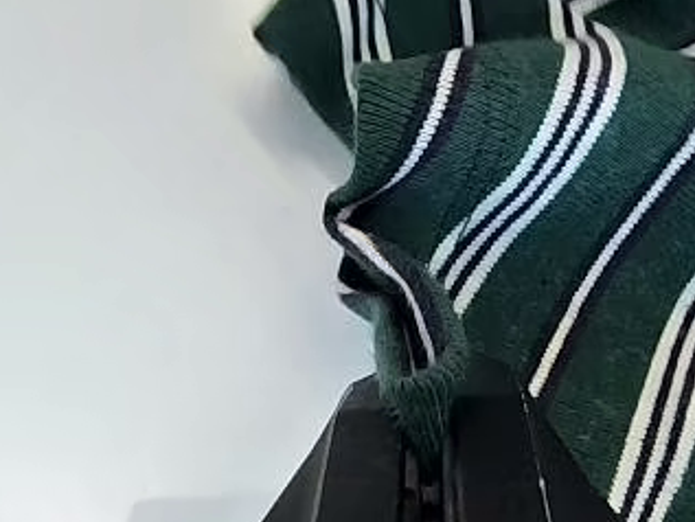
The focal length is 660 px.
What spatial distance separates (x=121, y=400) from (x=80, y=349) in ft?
0.041

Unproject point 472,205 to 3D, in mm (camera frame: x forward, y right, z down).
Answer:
(103, 19, -8)

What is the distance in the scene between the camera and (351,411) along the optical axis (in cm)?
7.2

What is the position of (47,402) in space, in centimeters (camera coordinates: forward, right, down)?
(12.6, -5.7, 2.7)

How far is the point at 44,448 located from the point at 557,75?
0.111 meters

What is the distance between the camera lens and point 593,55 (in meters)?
0.108

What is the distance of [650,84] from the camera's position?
10.7 centimetres

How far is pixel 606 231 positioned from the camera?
0.350ft

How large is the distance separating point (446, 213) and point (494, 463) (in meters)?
0.048

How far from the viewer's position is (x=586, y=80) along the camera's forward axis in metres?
0.105

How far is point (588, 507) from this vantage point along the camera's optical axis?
6.0 centimetres

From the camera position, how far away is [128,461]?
0.125 metres

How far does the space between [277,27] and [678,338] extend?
0.299 feet

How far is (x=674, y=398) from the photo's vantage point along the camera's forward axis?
0.104 m

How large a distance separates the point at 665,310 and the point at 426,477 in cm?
6.1

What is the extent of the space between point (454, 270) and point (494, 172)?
0.053ft

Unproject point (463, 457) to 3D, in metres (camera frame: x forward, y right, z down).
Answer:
(0.065, 0.012, 0.020)

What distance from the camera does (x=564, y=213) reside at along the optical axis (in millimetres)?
106
